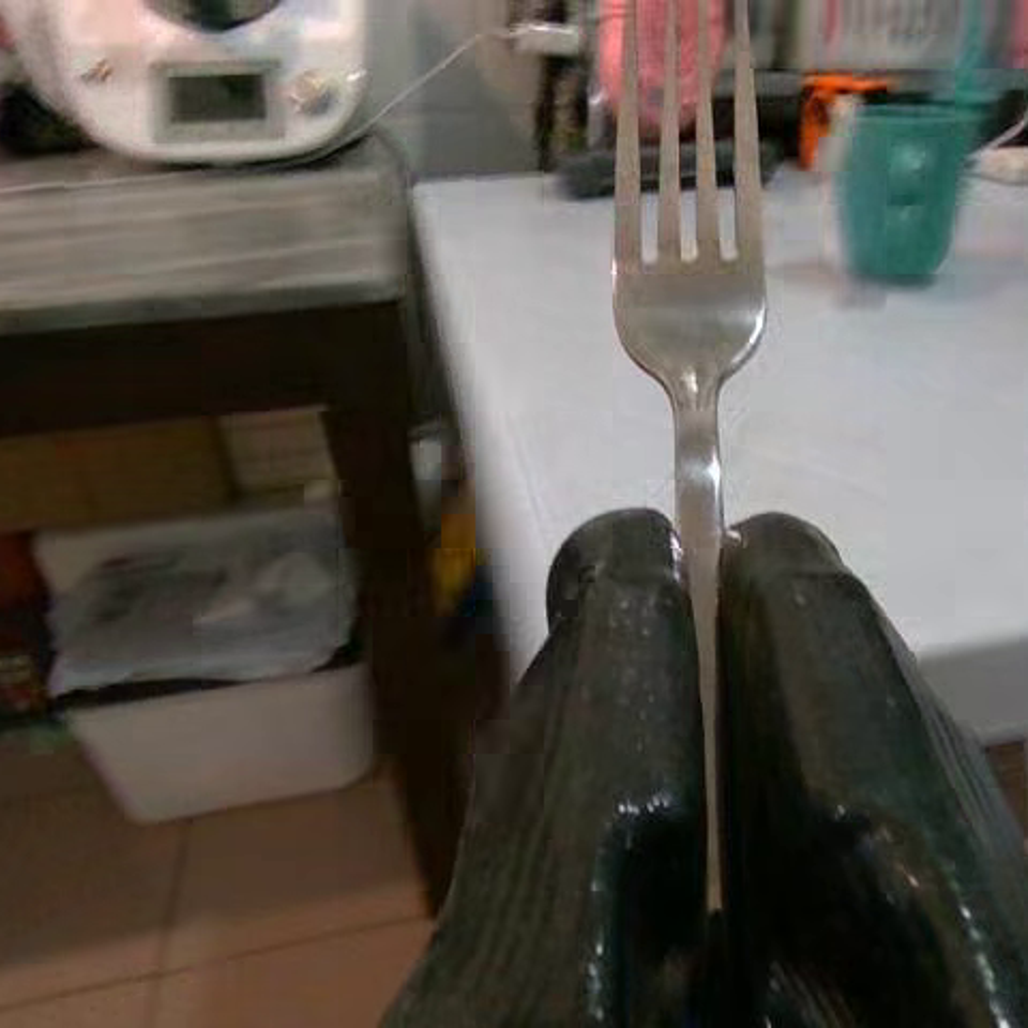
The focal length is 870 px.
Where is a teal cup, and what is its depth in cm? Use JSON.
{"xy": [900, 183], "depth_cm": 45.3}
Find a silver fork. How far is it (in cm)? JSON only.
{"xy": [690, 315], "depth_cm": 12.3}
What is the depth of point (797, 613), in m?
0.071
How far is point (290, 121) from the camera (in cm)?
82.3
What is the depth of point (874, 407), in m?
0.359
